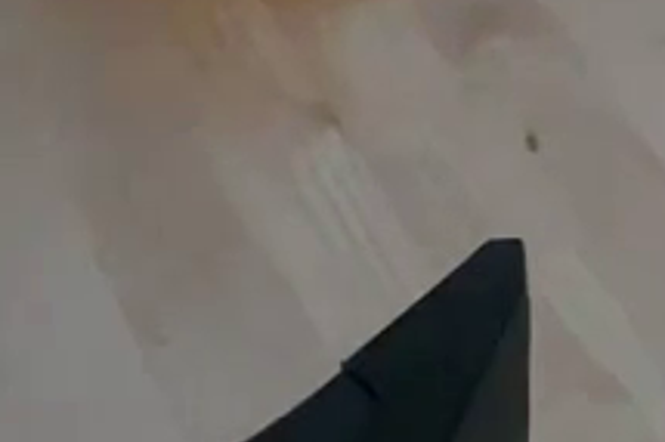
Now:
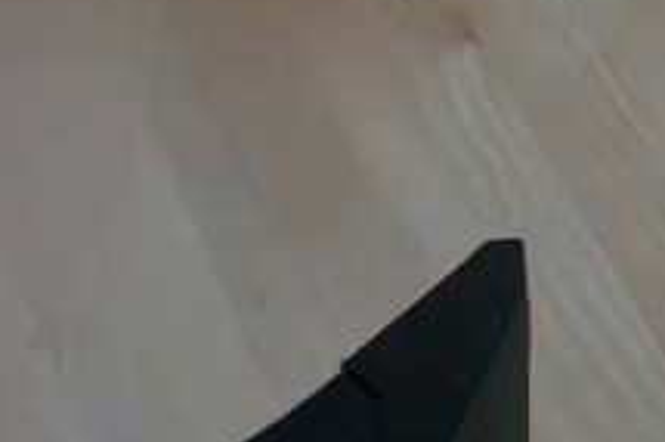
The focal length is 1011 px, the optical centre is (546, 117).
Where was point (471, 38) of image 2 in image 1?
[335, 125]
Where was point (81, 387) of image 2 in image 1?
[10, 421]
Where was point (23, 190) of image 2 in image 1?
out of view
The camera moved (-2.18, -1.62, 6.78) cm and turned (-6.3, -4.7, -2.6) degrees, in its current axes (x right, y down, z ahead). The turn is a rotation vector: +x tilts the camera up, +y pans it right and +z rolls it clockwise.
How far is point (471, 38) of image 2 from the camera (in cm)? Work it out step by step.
In image 1: (335, 125)
Lens distortion: small
Without the rotation = (335, 125) rotated by (6.3, 4.7, 2.6) degrees = (422, 6)
Parallax in x = 422 - 471 = -49 px
Pixels from centre = 422 - 546 = -124 px
Depth = (focal length × move right - pixels from centre × move ahead) / parallax = (1011 × (-2.18) - (-124) × 6.78) / (-49) = (-2203.98 - (-840.72)) / (-49) = -1363.26 / (-49) = 27.8 cm
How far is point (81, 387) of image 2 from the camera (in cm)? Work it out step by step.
In image 1: (10, 421)
Lens distortion: small
Without the rotation = (10, 421) rotated by (6.3, 4.7, 2.6) degrees = (114, 273)
Parallax in y = 273 - 387 = -114 px
Pixels from centre = 273 - 117 = 156 px
Depth = (focal length × move down - pixels from centre × move ahead) / parallax = (1011 × (-1.62) - 156 × 6.78) / (-114) = (-1637.82 - 1057.68) / (-114) = -2695.5 / (-114) = 23.6 cm
